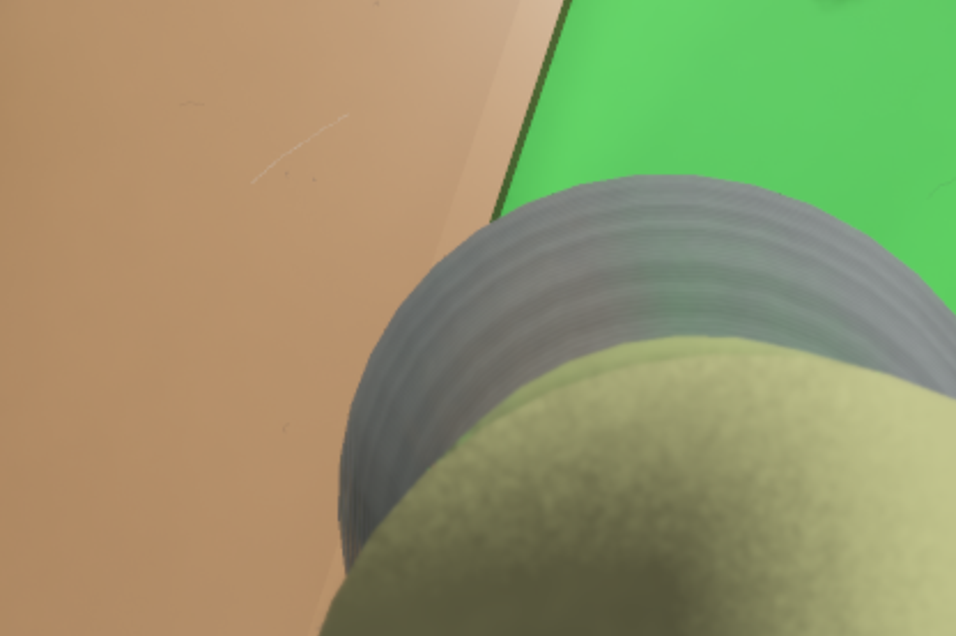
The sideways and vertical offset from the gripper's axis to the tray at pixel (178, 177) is 2 inches left and 3 inches up.
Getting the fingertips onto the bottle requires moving 1 inch right, 3 inches up and 4 inches back.
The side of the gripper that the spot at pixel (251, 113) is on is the left.
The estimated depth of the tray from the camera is 7 inches.
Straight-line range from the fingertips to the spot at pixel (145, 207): 4 inches.
